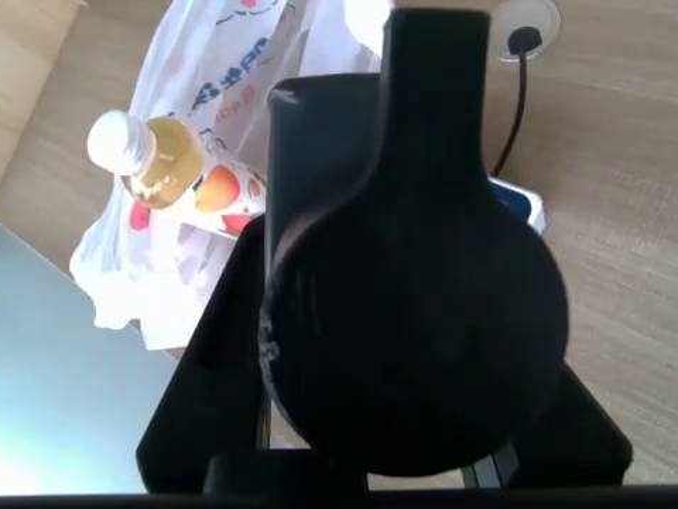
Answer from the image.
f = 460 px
[request] Camera distance of the point at column 665, row 122, in inches?
[reply] 13.4
[request] Distance of the point at column 52, row 55 from the lens, in inches?
[reply] 24.2
[request] Work out how far the point at column 199, row 252 is from the camera's viewpoint. Give it in inches.
[reply] 16.9
